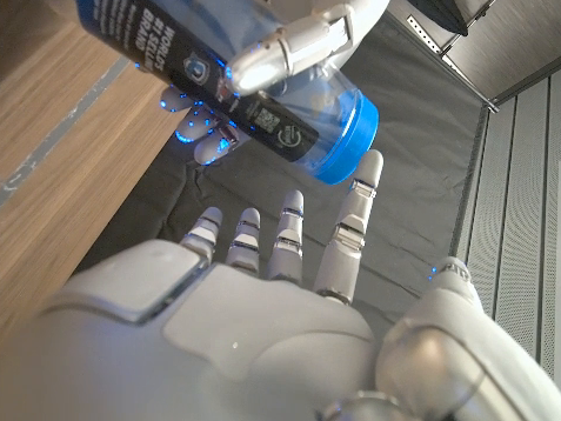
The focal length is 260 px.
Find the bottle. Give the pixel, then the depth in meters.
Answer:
[188,47], 0.146 meters

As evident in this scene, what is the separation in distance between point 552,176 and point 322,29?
1.772 metres

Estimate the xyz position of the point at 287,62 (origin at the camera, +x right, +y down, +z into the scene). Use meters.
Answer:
(0.004, -0.068, 0.133)

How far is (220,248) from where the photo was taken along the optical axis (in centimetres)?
57.0

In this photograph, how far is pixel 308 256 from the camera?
62.7 centimetres

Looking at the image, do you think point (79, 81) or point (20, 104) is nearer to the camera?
point (20, 104)

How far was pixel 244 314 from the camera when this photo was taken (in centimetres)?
6.7

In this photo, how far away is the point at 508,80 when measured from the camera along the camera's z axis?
165.1 centimetres

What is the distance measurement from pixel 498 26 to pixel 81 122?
2072mm

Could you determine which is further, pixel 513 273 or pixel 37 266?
pixel 513 273

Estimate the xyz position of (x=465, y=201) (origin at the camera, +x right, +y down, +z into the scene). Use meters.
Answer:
(0.626, -0.027, 0.820)

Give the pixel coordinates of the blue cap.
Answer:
(351, 131)

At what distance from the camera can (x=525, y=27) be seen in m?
1.381

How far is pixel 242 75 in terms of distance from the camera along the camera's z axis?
0.425 ft

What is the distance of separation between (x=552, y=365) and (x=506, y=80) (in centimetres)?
165.1

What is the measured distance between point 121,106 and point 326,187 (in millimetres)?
454

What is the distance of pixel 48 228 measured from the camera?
361 mm

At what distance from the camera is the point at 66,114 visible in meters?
0.291

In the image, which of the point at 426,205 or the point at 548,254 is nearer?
the point at 426,205
